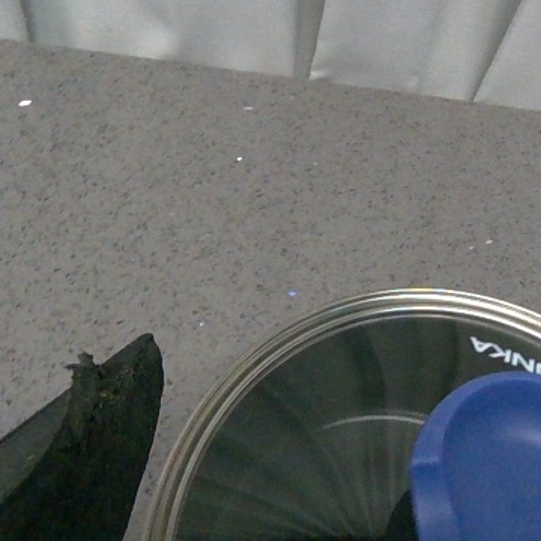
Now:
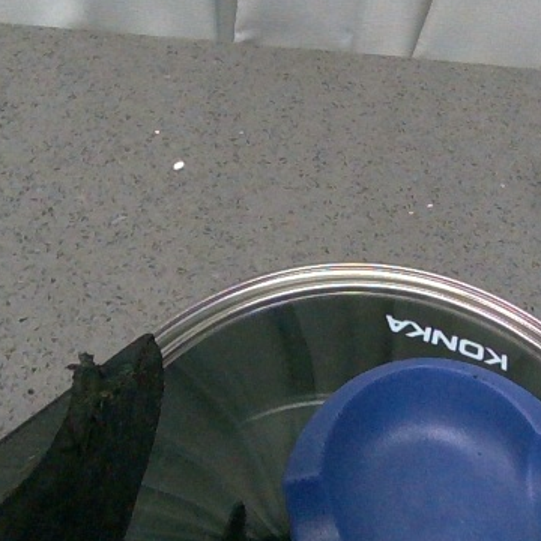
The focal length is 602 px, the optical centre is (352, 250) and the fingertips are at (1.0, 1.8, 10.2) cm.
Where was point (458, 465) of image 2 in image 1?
out of view
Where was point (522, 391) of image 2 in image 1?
out of view
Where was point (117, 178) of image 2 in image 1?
[204, 199]
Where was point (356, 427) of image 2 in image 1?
[468, 424]
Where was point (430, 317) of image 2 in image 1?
[509, 342]
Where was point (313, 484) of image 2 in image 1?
[434, 468]
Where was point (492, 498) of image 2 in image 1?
out of view
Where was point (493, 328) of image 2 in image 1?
out of view
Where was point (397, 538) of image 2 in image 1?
[500, 521]
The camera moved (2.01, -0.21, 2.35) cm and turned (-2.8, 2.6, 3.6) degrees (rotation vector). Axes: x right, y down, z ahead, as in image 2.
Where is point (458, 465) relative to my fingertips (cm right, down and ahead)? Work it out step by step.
Match in image 1: out of view, so can't triangulate
Estimated depth ≈ 11.1 cm
Right of the camera = (x - centre x) * depth / focal length = (458 - 352) * 11.1 / 602 = 2.0 cm
Down from the camera = (y - centre y) * depth / focal length = (465 - 250) * 11.1 / 602 = 4.0 cm
From the fingertips = (right, down, depth) - fingertips = (2.0, 4.0, 11.1) - (1.0, 1.8, 10.2) = (1.0, 2.2, 0.9) cm
Between the fingers? no
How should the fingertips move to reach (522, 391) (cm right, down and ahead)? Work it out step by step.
Match in image 1: out of view, so can't triangulate
Estimated depth ≈ 11.6 cm
Right of the camera = (x - centre x) * depth / focal length = (522 - 352) * 11.6 / 602 = 3.3 cm
Down from the camera = (y - centre y) * depth / focal length = (391 - 250) * 11.6 / 602 = 2.7 cm
From the fingertips = (right, down, depth) - fingertips = (3.3, 2.7, 11.6) - (1.0, 1.8, 10.2) = (2.3, 0.9, 1.4) cm
Between the fingers? maybe
